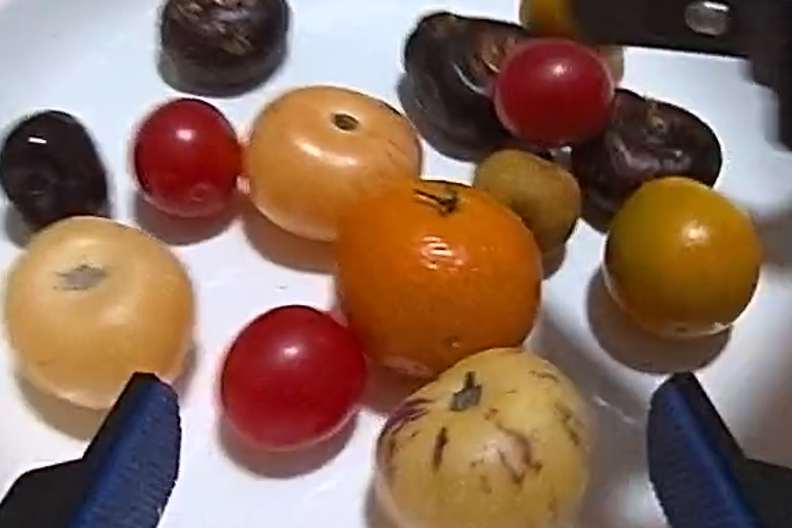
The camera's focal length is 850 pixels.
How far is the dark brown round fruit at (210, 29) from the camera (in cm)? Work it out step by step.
Physical size ≈ 3.9 cm
Edge pixels: (160, 29), (289, 29)
Size in the image = 289 − 160 = 129 px
Distance = focal length × physical size ÷ size in the image = 850 × 3.9 ÷ 129 = 25.7 cm
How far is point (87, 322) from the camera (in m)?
0.161
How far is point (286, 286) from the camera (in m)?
0.208
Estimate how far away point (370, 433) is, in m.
0.182
